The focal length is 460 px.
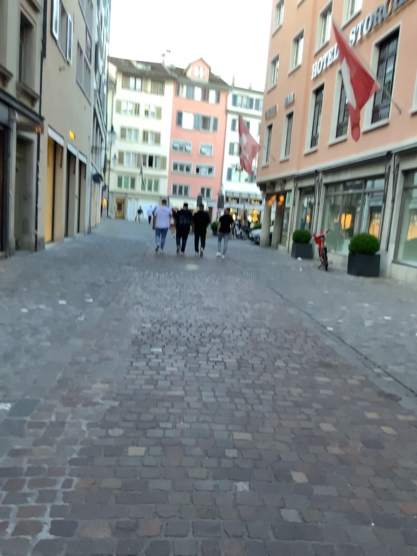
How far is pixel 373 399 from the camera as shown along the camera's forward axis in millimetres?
3389

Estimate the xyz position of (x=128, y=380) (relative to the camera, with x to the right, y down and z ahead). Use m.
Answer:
(-0.59, 0.81, 3.45)

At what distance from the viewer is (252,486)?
2141 millimetres

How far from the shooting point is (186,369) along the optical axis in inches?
148

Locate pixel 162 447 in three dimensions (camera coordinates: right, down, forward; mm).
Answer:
(-238, 933, 2455)

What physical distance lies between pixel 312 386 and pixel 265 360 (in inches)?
25.7

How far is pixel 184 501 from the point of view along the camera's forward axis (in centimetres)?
200

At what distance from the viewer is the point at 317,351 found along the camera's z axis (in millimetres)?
4609

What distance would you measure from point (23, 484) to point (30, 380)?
140 centimetres

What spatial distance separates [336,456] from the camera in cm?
247

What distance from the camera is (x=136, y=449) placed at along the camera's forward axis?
95.2 inches

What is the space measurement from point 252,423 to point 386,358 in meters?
2.24

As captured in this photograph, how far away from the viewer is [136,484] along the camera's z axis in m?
2.11

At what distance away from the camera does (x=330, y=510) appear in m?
2.01

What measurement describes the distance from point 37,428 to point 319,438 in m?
1.62

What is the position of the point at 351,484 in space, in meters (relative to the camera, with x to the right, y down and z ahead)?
(0.69, 1.02, 2.22)
